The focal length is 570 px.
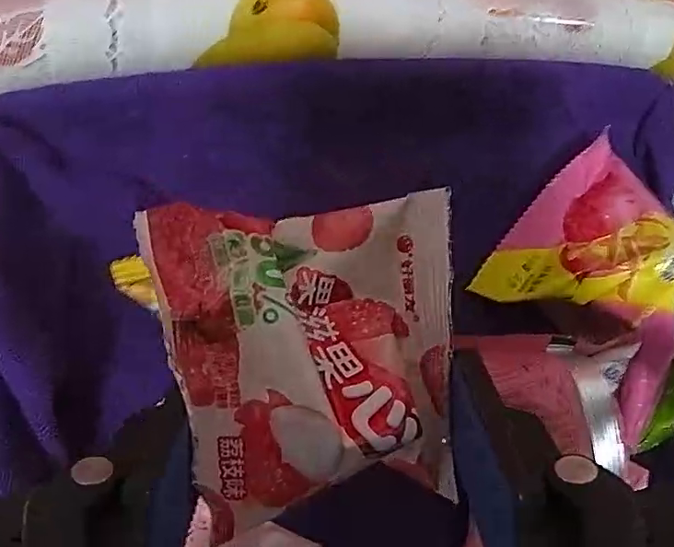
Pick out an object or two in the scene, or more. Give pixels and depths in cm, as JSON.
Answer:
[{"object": "fruit-patterned roll", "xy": [249, 20], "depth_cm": 17.8}, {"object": "pink-and-yellow packet", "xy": [601, 260], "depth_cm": 19.9}, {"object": "red-and-white lychee packet", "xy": [305, 352], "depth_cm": 10.3}, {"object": "purple cloth", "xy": [38, 242], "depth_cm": 16.5}]

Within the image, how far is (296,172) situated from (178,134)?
0.048m

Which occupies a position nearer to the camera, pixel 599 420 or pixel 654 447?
pixel 599 420

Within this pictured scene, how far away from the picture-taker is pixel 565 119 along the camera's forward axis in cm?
25.2

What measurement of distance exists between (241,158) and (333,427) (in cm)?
13.0

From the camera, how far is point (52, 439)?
0.144m

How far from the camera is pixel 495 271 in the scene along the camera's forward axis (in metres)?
0.216

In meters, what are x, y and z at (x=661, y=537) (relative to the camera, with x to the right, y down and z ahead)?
(0.047, 0.040, 0.067)

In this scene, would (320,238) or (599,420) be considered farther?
(599,420)

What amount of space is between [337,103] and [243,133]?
39 millimetres

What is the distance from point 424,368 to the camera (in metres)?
0.112

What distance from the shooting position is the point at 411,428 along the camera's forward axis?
0.107 metres

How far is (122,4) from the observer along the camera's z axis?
0.530 feet

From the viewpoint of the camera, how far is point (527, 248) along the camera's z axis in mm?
219

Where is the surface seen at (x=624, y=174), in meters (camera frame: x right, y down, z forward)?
(0.130, -0.042, 0.230)

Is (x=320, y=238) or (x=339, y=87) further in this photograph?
(x=339, y=87)

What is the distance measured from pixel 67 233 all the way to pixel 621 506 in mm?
177

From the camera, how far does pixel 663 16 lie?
0.256 meters
